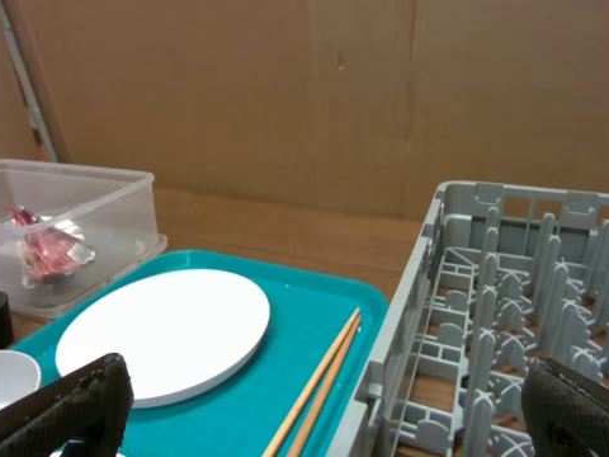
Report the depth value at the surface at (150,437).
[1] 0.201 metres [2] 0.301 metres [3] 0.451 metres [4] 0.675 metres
[2] 0.301 metres
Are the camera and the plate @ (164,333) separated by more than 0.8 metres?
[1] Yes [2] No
[2] No
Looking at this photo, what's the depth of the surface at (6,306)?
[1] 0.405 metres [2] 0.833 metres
[1] 0.405 metres
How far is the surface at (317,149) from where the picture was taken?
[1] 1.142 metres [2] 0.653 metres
[2] 0.653 metres
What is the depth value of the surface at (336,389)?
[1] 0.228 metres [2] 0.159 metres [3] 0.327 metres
[3] 0.327 metres
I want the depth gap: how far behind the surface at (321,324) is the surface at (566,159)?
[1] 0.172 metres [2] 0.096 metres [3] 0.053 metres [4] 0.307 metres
[2] 0.096 metres
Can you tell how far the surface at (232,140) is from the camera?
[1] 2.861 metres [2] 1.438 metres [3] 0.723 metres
[3] 0.723 metres
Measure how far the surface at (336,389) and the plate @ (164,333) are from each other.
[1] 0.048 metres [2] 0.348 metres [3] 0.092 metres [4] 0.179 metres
[4] 0.179 metres
